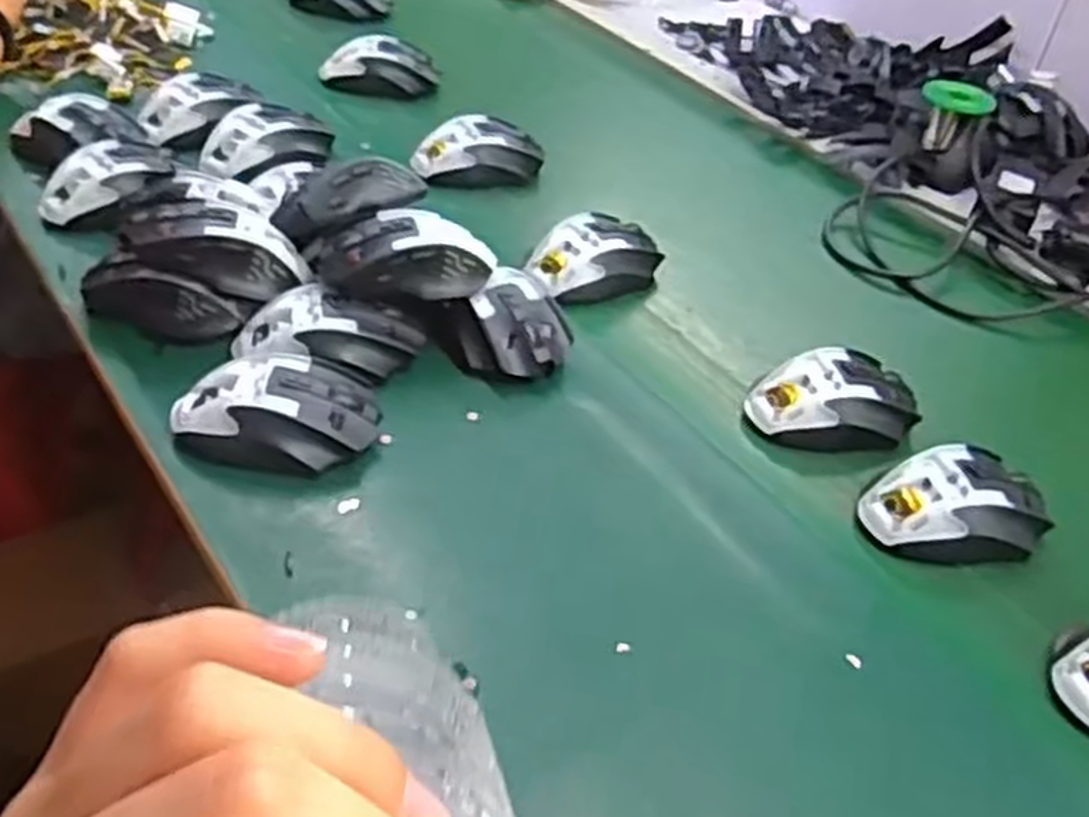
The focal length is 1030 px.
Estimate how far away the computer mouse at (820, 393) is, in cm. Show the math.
Edges: (742, 402), (917, 402)
Real size ≈ 11.7 cm
Size in pixels = 917 − 742 = 175 px
Distance from the camera = focal length × real size / size in pixels = 1030 × 11.7 / 175 = 68.9 cm
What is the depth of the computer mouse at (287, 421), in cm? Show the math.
Edges: (170, 407), (379, 434)
Real size ≈ 12.4 cm
Size in pixels = √((379 − 170)² + (434 − 407)²) = 211 px
Distance from the camera = focal length × real size / size in pixels = 1030 × 12.4 / 211 = 60.5 cm
